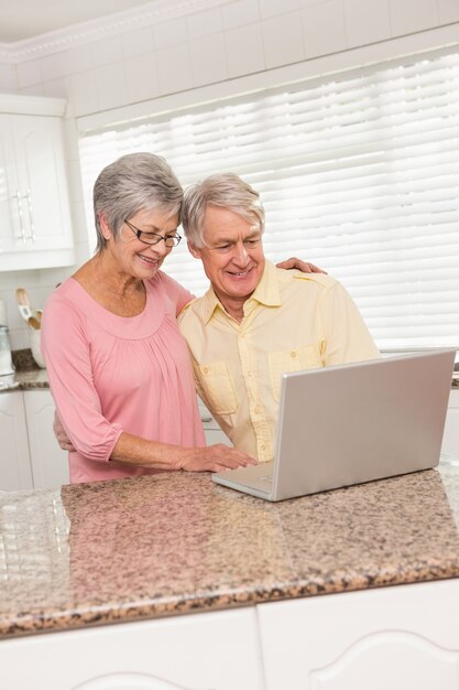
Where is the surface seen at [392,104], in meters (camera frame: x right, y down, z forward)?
(0.66, -0.97, 3.64)

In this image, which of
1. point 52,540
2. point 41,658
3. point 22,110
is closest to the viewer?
point 41,658

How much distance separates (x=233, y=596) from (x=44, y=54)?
386 centimetres

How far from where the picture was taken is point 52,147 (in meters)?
4.42

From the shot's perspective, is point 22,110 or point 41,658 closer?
point 41,658

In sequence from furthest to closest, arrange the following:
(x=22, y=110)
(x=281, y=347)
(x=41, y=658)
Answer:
(x=22, y=110) > (x=281, y=347) > (x=41, y=658)

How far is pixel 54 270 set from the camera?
469 centimetres

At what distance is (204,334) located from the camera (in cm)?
219

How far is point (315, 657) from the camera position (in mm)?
1280

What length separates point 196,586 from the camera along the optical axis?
4.09 feet

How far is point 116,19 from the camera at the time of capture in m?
4.21

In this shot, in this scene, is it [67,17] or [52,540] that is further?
[67,17]

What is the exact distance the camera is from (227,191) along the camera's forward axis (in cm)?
198

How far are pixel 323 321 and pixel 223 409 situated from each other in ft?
1.08

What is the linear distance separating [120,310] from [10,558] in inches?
31.1

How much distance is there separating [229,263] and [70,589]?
952 millimetres

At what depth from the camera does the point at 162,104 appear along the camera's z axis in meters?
4.20

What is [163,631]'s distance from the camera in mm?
1265

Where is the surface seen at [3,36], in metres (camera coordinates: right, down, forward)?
(-1.09, -1.49, 4.39)

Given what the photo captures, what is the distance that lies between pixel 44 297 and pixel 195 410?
2.72m

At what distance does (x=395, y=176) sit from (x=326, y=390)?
240 cm

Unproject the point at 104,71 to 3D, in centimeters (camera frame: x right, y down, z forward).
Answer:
(-61, -132, 437)

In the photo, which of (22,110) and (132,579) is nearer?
(132,579)
